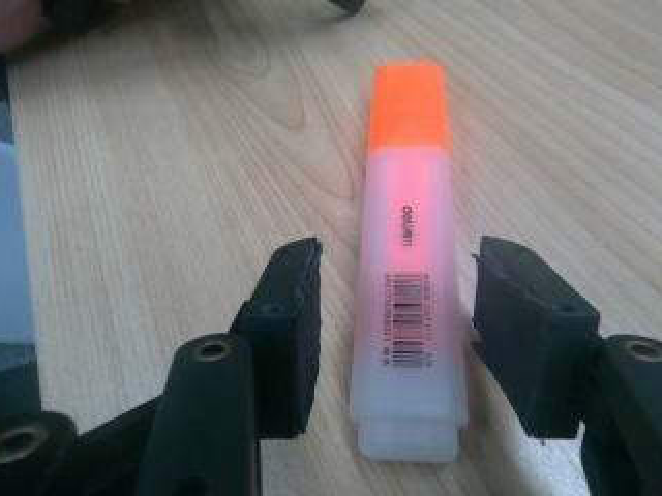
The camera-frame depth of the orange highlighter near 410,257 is 4.4 inches.
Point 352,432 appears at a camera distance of 4.1 inches.
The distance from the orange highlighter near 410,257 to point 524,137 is 2.7 inches.
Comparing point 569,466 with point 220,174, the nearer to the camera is point 569,466.
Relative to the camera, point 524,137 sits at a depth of 5.8 inches.
